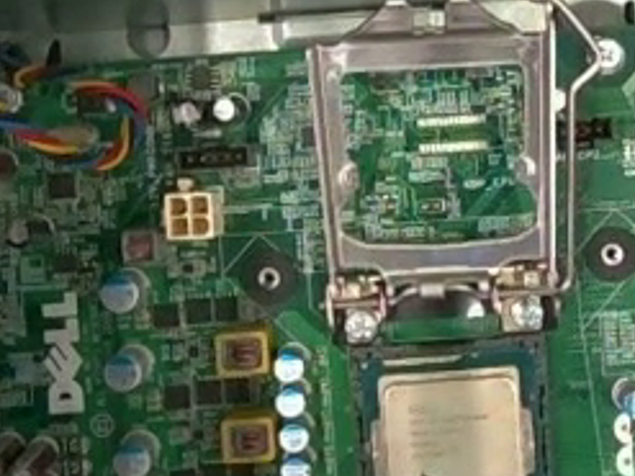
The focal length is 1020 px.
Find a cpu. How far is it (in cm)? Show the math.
Position in the image: (451, 441)
Edges: (373, 451), (529, 438)
Span in pixels = sqrt((529 - 373)^2 + (451 - 438)^2) = 157 px
Physical span: about 3.3 cm
Depth = focal length * physical span / span in pixels = 1020 * 3.3 / 157 = 21.4 cm
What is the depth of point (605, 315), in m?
0.223
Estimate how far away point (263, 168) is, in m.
0.224
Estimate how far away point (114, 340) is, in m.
0.222
